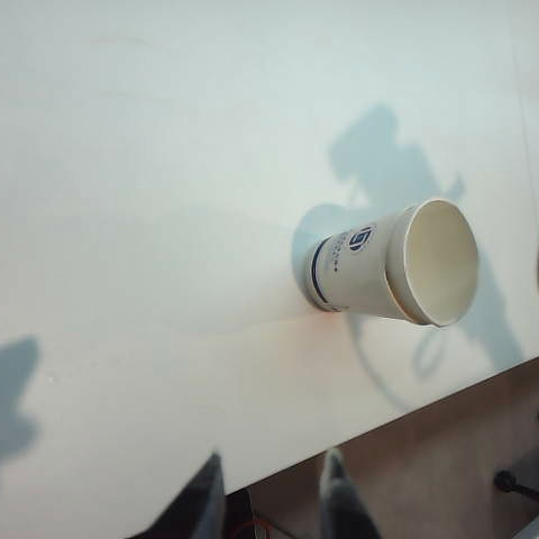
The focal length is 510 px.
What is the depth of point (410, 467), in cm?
148.3
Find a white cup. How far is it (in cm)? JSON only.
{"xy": [383, 264], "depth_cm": 29.2}
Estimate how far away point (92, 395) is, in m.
0.26
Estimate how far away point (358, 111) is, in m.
0.41
